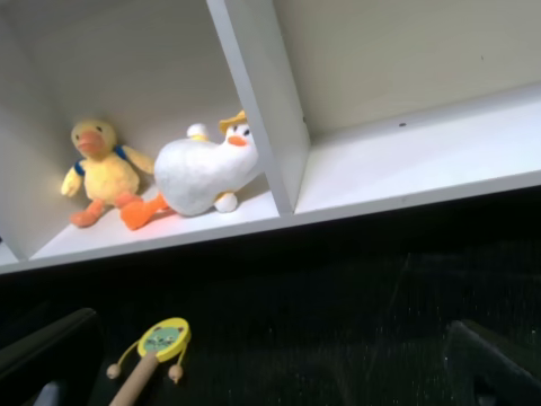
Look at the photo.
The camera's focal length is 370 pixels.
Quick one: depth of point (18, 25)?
Roughly 44.7 centimetres from the viewpoint.
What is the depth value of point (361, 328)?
That's 30.4 centimetres.
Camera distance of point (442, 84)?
About 43.4 centimetres from the camera.
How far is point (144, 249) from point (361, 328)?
Approximately 21.9 centimetres.
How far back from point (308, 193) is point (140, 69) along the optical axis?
That's about 10.6 centimetres.
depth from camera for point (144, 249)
The camera is 37.0 centimetres from point (144, 249).
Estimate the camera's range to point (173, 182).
Depth: 35.3 centimetres.
